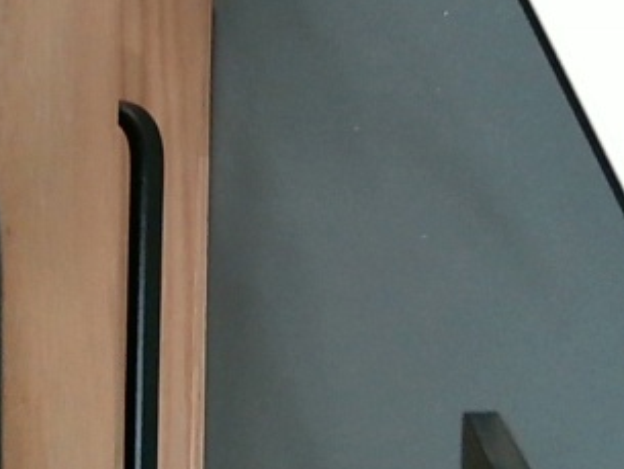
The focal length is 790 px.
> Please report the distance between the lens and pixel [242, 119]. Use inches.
15.1
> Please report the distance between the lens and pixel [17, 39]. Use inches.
7.3
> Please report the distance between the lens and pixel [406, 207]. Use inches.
14.5
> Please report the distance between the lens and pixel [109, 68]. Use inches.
9.1
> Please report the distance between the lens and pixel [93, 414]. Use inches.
9.5
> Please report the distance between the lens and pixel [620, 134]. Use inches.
13.2
